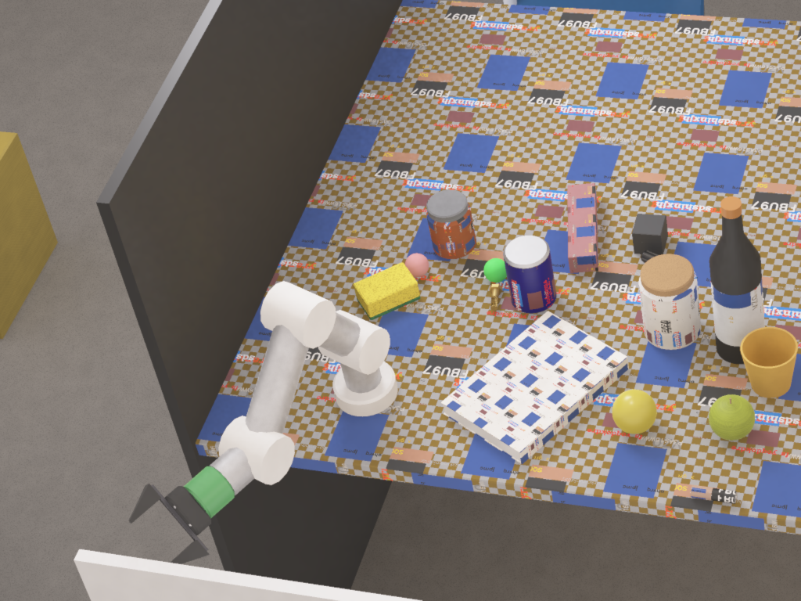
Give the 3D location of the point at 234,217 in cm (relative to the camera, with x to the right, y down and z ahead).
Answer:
(-26.4, -13.2, 342.6)

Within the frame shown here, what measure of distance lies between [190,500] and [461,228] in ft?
2.379

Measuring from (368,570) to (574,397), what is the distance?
40.56 inches

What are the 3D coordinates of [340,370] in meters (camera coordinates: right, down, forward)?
(-0.094, 0.110, 3.380)

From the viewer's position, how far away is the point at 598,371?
10.836 ft

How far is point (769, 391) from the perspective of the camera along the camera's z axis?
3232mm

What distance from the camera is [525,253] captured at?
3.392 meters

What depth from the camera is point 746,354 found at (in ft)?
10.631

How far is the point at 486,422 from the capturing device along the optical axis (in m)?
3.264

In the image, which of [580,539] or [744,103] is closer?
[744,103]

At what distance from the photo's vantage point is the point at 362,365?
128.56 inches

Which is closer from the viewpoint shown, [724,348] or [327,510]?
[724,348]

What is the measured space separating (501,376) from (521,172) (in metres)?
0.500

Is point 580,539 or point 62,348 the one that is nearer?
point 580,539

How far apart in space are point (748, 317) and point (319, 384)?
2.241 feet

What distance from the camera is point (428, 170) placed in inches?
147.08

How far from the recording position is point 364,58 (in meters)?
3.924
